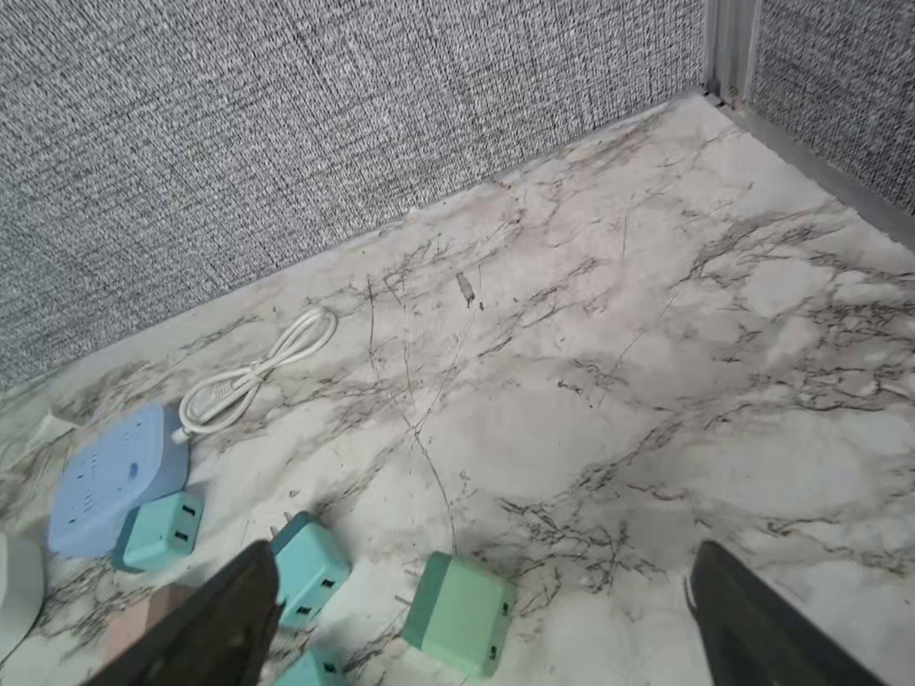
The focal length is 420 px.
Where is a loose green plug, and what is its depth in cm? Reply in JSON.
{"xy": [460, 609], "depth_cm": 20.8}
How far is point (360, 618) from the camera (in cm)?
24.5
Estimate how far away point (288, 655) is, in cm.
24.6
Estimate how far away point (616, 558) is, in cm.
22.3
